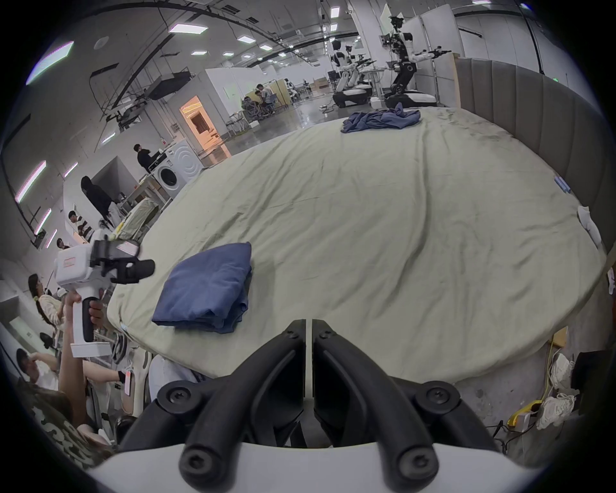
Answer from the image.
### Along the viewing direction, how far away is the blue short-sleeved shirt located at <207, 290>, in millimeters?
Looks like 256 mm.

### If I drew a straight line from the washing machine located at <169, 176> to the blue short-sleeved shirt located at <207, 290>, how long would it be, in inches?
It comes to 121.3 in.

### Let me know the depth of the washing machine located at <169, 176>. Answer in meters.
Looks like 2.231 m.

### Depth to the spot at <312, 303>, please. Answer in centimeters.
Looks like 24.5 cm.

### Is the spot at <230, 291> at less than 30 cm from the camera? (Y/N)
Y.

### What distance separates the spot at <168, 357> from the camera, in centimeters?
Depth: 26.1 cm.

